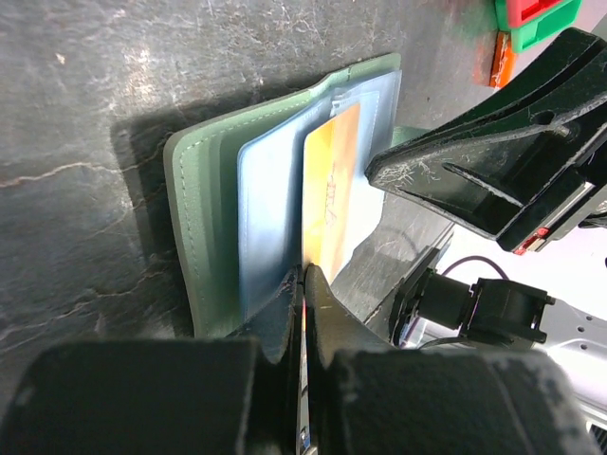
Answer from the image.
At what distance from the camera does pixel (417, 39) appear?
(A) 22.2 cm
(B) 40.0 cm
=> (A) 22.2 cm
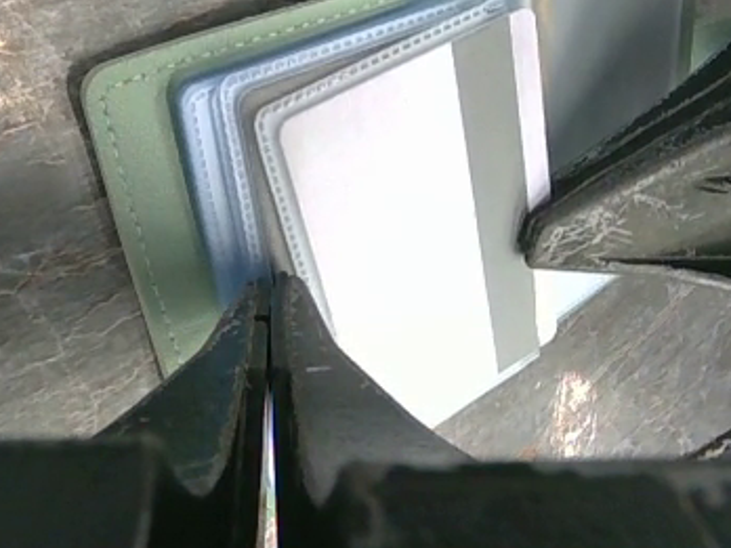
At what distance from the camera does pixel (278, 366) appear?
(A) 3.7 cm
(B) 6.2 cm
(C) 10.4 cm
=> (C) 10.4 cm
